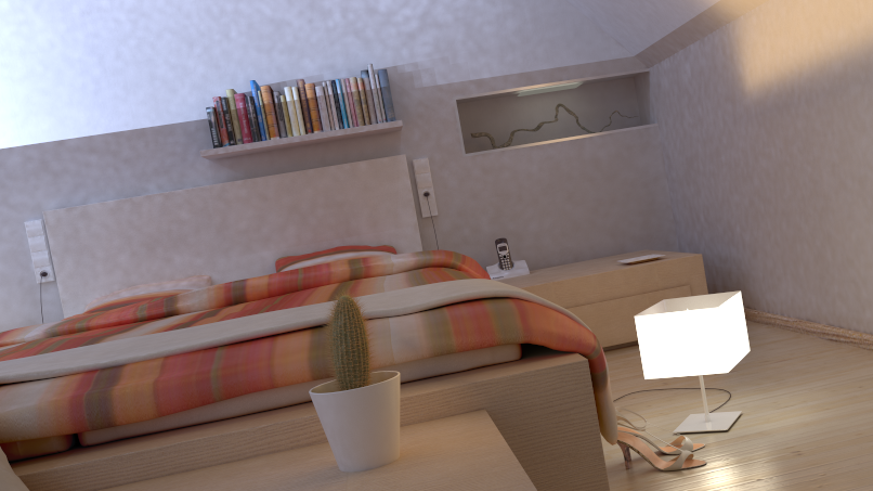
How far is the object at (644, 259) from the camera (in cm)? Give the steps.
Edges: (618, 262), (665, 255)
Real size ~ 20.5 cm
Apparent size = sqrt((665 - 618)**2 + (262 - 255)**2) = 48 px
Focal length ~ 960 px
Depth = focal length * real size / apparent size = 960 * 20.5 / 48 = 410.0 cm
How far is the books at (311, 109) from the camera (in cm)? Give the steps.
Edges: (300, 79), (311, 132)
Real size ~ 25.7 cm
Apparent size = sqrt((311 - 300)**2 + (132 - 79)**2) = 54 px
Depth = focal length * real size / apparent size = 960 * 25.7 / 54 = 456.9 cm
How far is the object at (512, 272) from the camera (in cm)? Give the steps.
Edges: (488, 273), (528, 267)
Real size ~ 19.5 cm
Apparent size = sqrt((528 - 488)**2 + (273 - 267)**2) = 40 px
Depth = focal length * real size / apparent size = 960 * 19.5 / 40 = 468.0 cm
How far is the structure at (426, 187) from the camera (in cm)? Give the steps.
Edges: (419, 158), (430, 217)
Real size ~ 29.6 cm
Apparent size = sqrt((430 - 419)**2 + (217 - 158)**2) = 60 px
Depth = focal length * real size / apparent size = 960 * 29.6 / 60 = 473.6 cm
